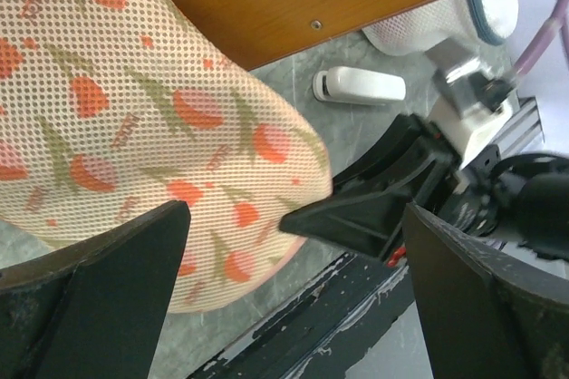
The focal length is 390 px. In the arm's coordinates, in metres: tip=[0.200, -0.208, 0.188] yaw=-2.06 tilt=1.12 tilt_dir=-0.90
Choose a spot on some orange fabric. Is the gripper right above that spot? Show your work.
Orange fabric: at (99, 120)
Spot straight below the gripper: (148, 201)
Gap right in the image ≈ -0.050 m
Gap up in the image ≈ 0.043 m
Image right, in the arm's axes = (cos(yaw), sin(yaw)) = (cos(-2.06), sin(-2.06)) = (-0.470, -0.883)
Image up, in the arm's axes = (-sin(yaw), cos(yaw)) = (0.883, -0.470)
Move = gap right * image right + gap up * image up = -0.050 * (-0.470, -0.883) + 0.043 * (0.883, -0.470) = (0.061, 0.024) m
Target = tip + move = (0.200, -0.208) + (0.061, 0.024) = (0.261, -0.184) m
Distance to move = sqrt(0.061^2 + 0.024^2) = 0.066 m
Lined up (within 0.02 m)? 0.066 >= 0.02, so no
